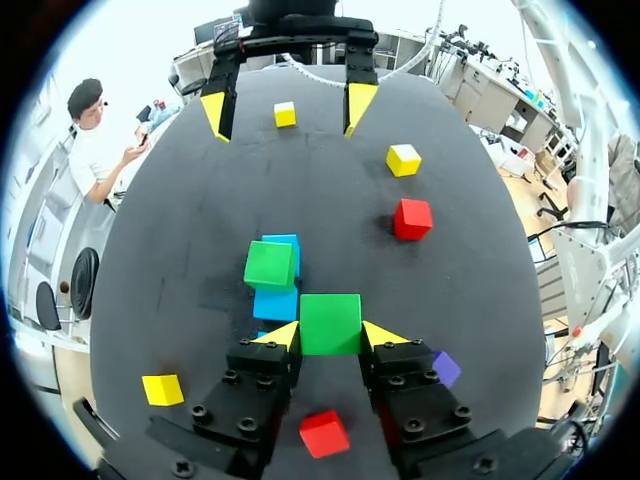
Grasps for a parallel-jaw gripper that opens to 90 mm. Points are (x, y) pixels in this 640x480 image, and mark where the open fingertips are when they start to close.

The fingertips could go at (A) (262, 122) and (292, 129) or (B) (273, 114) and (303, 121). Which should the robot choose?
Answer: B

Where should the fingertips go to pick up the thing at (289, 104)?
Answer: [[269, 121], [301, 116]]

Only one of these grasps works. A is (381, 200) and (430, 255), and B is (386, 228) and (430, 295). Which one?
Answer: A

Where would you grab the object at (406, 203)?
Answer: [[381, 223], [434, 226]]

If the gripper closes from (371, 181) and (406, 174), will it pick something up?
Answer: No

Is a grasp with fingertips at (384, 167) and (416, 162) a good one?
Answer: Yes

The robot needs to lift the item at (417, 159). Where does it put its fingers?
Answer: [[374, 148], [431, 181]]

